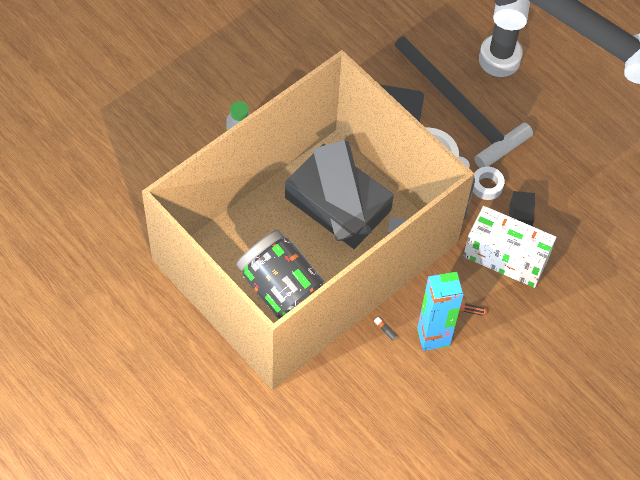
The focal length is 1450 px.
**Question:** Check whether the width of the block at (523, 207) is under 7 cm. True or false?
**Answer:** true

